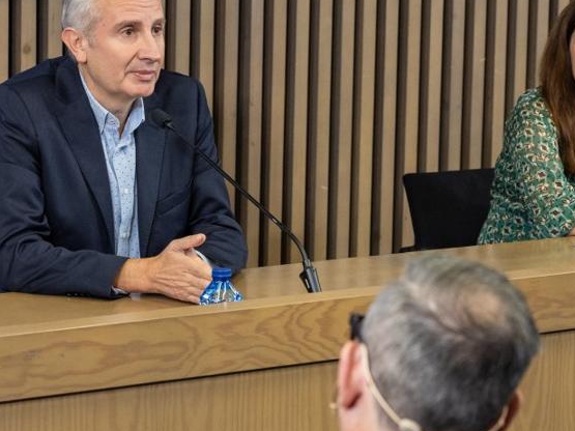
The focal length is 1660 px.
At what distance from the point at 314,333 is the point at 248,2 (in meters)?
2.37

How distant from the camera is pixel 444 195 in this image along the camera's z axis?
4547 millimetres

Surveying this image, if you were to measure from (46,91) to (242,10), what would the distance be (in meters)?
1.62

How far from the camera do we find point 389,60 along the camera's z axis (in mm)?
5430

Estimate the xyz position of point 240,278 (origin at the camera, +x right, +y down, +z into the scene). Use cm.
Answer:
(-10, 13, 344)

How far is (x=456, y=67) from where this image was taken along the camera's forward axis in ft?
18.2

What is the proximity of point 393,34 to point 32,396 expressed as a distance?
9.83ft

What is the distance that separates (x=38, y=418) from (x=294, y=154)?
108 inches

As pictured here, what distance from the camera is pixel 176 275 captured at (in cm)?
304

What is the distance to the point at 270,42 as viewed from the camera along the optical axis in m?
5.19

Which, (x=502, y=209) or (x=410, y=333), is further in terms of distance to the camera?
(x=502, y=209)

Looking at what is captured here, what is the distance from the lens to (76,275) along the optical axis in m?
3.15

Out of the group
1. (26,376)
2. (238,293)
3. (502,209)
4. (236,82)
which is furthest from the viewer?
(236,82)

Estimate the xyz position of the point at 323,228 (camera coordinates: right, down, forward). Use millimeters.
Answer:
(119, 42, 5427)

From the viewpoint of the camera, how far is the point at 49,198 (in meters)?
3.60

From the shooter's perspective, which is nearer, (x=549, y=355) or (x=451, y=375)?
(x=451, y=375)

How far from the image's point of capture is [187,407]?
2786mm

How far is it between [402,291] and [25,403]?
102 cm

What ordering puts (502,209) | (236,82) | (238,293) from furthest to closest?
(236,82) > (502,209) > (238,293)

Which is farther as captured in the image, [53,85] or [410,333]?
[53,85]

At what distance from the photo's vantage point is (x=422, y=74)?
218 inches

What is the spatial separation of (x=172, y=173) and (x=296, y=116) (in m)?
1.59

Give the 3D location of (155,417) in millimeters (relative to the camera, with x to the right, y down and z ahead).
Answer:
(-217, 334, 2759)
